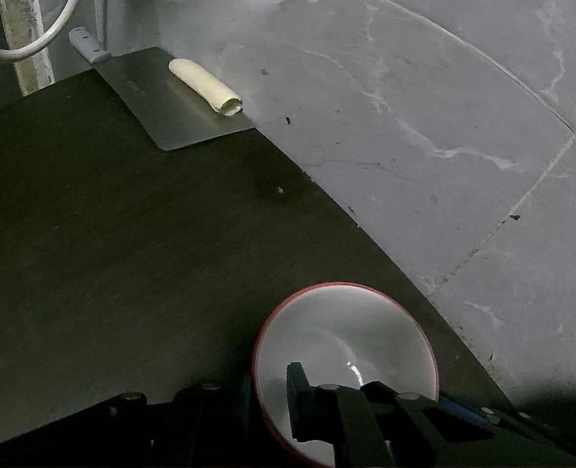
The point at (489, 244) sits 18 cm from the camera.
The segment joining the point at (352, 62) and the point at (409, 321) has a length of 15 cm.
In this image, the depth of the point at (409, 321) is roughly 18 cm.
The camera is separated from the point at (443, 79) by 16 cm.
As far as I can tell, the point at (556, 338) is 16 cm from the camera.
Measured from the camera, the point at (471, 223) is 18 cm away.
The distance from the camera to the point at (30, 200) is 21 cm.
